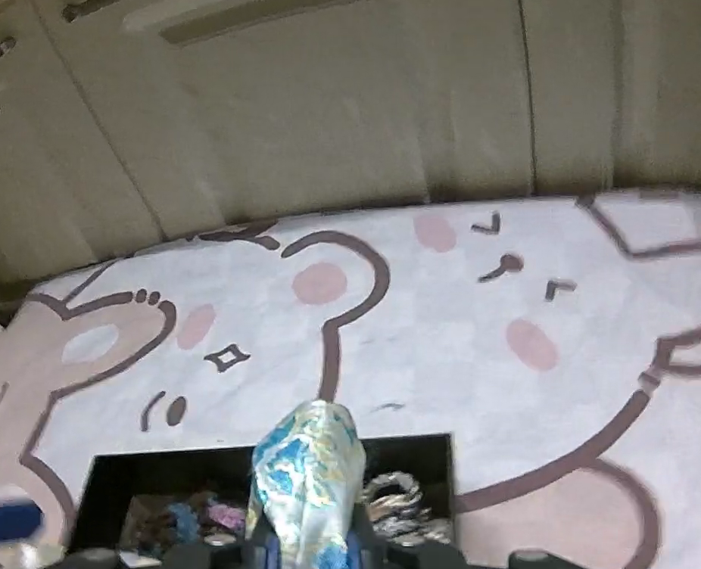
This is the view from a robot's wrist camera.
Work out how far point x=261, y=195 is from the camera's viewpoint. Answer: 19.2in
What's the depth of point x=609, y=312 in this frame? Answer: 14.1in
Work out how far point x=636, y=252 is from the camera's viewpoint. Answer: 15.4in
